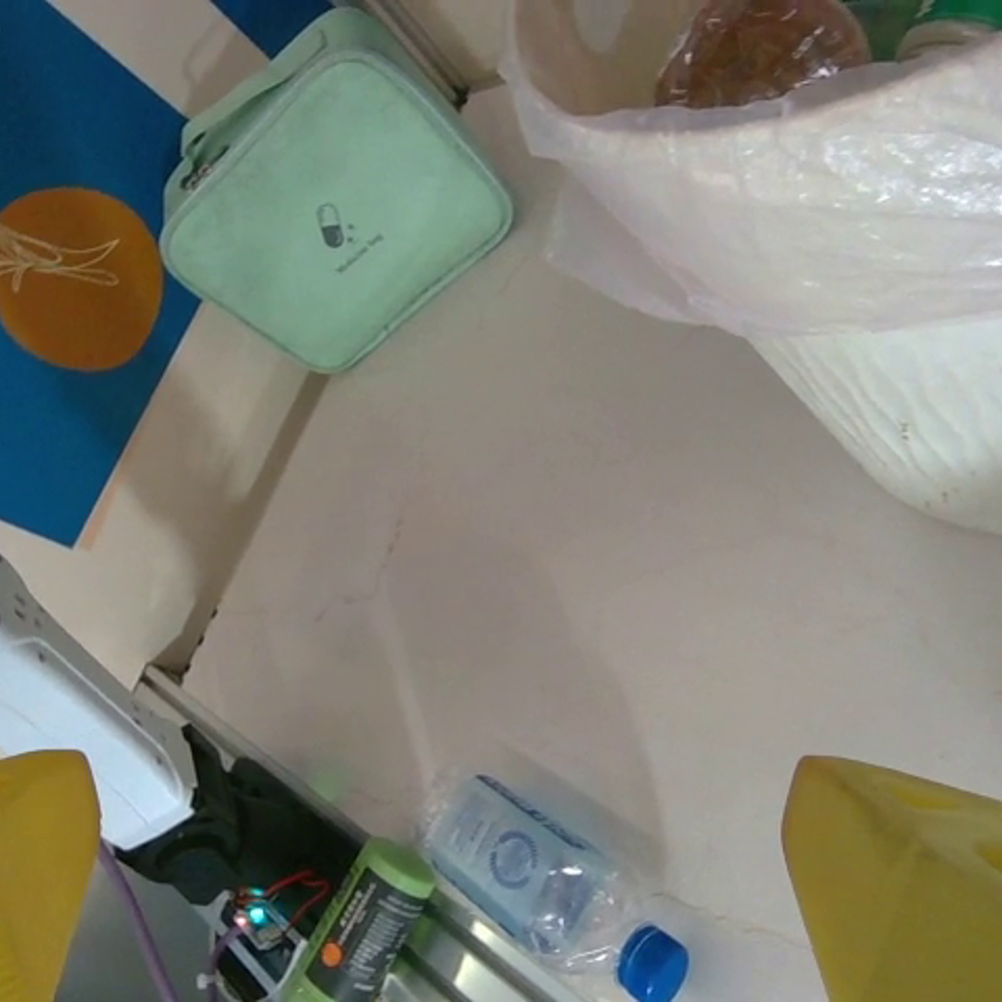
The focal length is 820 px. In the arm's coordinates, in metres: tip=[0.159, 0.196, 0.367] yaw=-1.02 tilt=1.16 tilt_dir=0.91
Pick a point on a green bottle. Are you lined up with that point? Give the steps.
Green bottle: at (372, 917)
Where the gripper would land, going straight down: (997, 963)
Offset right in the picture ≈ -0.303 m
Offset up in the picture ≈ 0.030 m
Picture right, in the arm's axes = (cos(yaw), sin(yaw)) = (cos(-1.02), sin(-1.02)) = (0.523, -0.852)
Picture up, in the arm's axes = (-sin(yaw), cos(yaw)) = (0.852, 0.523)
Move = offset right * picture right + offset up * picture up = -0.303 * (0.523, -0.852) + 0.030 * (0.852, 0.523) = (-0.133, 0.274) m
Target = tip + move = (0.159, 0.196) + (-0.133, 0.274) = (0.026, 0.470) m
Length of the move = sqrt((-0.133)^2 + 0.274^2) = 0.305 m
Lined up (within 0.02 m)? 0.305 >= 0.02, so no
